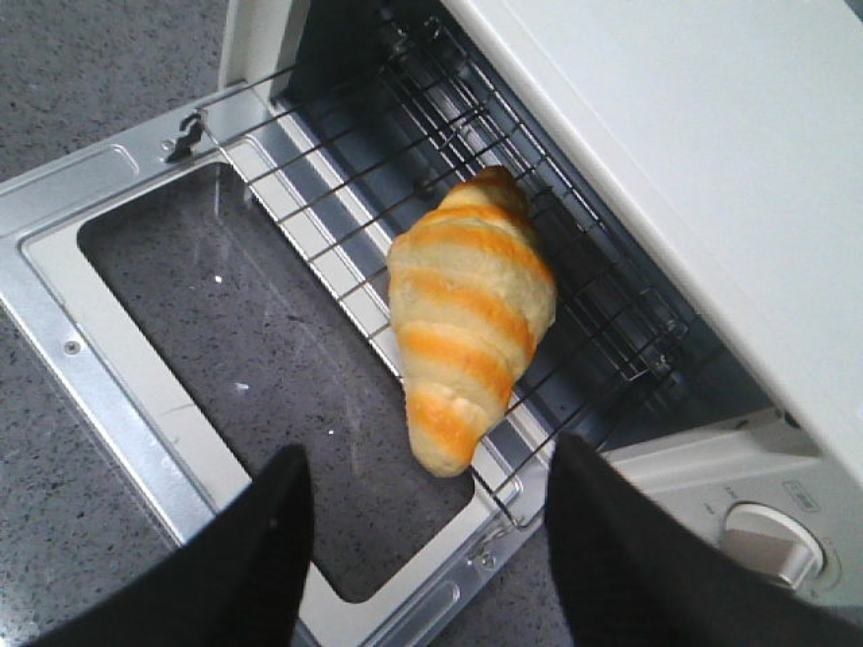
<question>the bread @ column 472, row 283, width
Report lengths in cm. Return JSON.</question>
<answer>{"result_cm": 7.3}</answer>
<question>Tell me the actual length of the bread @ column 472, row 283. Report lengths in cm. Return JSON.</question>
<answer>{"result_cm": 11.3}</answer>
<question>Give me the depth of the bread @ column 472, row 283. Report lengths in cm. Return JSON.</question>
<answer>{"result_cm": 28.4}</answer>
